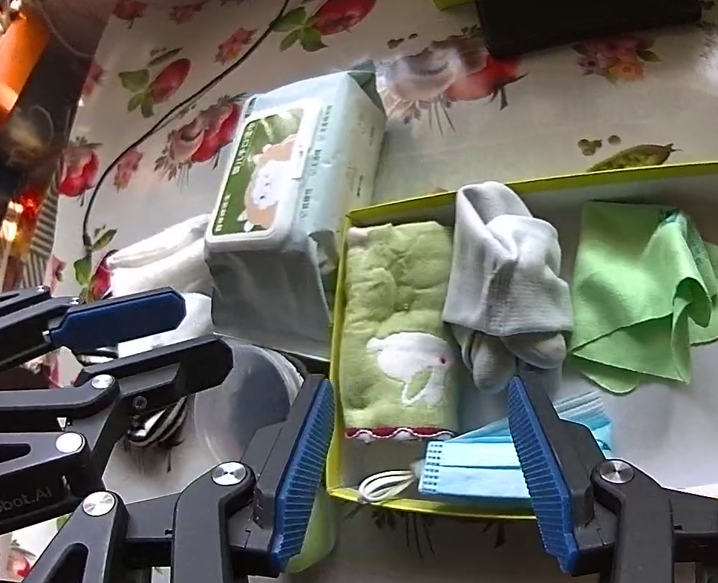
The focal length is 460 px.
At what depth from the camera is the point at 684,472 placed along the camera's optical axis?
0.527 ft

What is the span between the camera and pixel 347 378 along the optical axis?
0.218 meters

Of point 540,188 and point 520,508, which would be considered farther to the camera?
point 540,188

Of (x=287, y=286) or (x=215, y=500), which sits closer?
(x=215, y=500)

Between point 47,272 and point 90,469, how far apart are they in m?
0.575

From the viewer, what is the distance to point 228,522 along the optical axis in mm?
72

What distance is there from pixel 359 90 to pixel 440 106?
6.0 centimetres

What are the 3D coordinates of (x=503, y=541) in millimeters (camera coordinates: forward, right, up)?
(197, 68, -127)

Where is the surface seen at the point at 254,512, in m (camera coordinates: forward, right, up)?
(0.075, -0.020, -0.040)

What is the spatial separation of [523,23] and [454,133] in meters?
0.100

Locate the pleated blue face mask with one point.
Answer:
[508,468]

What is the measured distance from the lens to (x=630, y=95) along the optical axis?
222mm

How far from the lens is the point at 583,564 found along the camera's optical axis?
2.41 inches

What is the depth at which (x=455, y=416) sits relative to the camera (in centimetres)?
20.7

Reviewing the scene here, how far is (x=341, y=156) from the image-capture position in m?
0.243

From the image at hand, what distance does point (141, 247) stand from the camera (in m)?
0.321

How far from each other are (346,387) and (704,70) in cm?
28.6

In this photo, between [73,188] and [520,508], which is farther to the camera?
[73,188]
